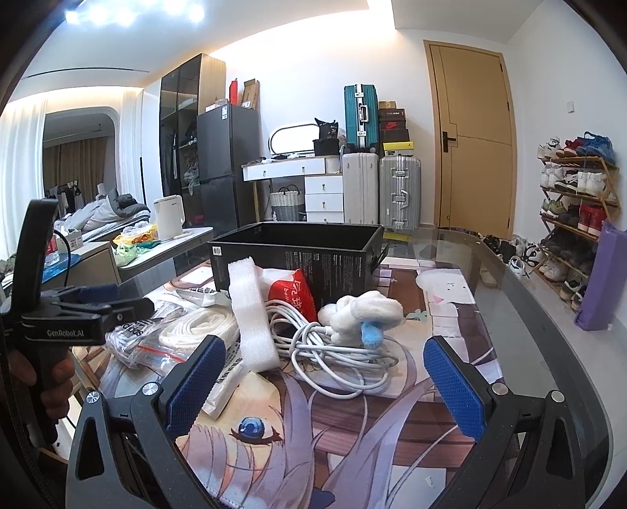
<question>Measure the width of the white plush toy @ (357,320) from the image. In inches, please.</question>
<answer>1.2 in</answer>
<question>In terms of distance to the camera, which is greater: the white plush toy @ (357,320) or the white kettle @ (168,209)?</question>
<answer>the white kettle</answer>
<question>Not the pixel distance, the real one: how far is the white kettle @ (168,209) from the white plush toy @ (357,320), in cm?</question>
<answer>124.0 cm</answer>
